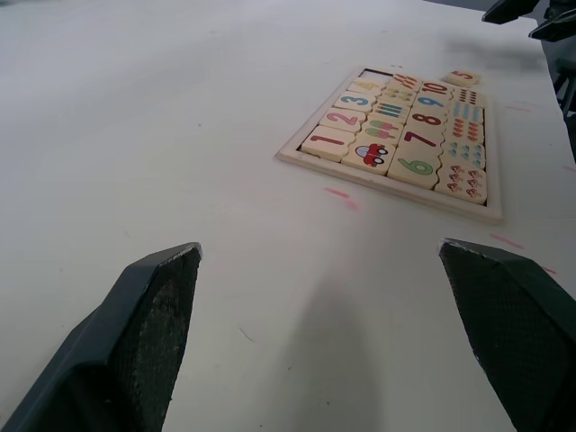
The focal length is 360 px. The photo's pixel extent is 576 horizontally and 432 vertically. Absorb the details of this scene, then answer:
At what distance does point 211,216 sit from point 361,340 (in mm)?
89

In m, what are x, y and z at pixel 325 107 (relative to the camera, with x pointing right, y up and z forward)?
(0.029, 0.084, 0.272)

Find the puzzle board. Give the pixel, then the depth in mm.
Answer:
(396,180), 206 mm

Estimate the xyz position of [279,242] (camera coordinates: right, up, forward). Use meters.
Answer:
(-0.004, -0.012, 0.162)

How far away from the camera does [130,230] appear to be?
0.158 m

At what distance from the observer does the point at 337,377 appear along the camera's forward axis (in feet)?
0.386

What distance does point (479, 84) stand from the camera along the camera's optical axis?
1.164 feet

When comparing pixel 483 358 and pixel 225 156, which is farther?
pixel 225 156

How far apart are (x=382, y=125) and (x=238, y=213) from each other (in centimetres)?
13.9

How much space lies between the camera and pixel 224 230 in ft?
0.538

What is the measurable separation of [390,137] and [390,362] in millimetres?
162

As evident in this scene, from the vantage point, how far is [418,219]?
18.3 cm

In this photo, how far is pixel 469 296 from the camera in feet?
0.286

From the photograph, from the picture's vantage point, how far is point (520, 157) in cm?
24.7

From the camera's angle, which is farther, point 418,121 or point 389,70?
point 389,70

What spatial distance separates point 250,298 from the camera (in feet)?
0.452

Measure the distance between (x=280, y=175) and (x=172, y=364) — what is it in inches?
5.39

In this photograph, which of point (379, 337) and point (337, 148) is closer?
point (379, 337)
